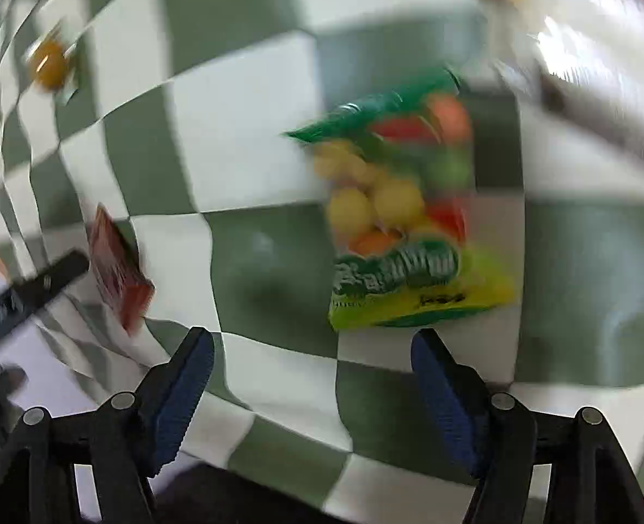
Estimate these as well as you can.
(1) Need depth of the spot at [28, 315] from the camera.
A) 10 in
B) 20 in
C) 5 in
Solution: C
(2) Of the spot at [452, 232] and the spot at [341, 342], which one is farther from the camera?
A) the spot at [452, 232]
B) the spot at [341, 342]
Solution: B
(3) The spot at [494, 93] is how far from the camera?
A) 6 in
B) 8 in
C) 4 in
Solution: C
(4) How much farther away does the spot at [111, 196] sit than the spot at [535, 373]?
A) 1 in
B) 5 in
C) 2 in
D) 3 in
Solution: D
(5) Measure how far the spot at [494, 93] and the spot at [501, 222] are from each other.
A) 2 in
B) 1 in
Solution: A
